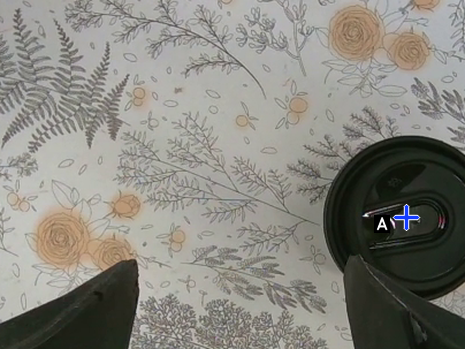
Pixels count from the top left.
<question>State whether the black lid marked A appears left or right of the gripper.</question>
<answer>Should be right.</answer>
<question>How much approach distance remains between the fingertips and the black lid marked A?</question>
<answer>It's 0.066 meters.</answer>
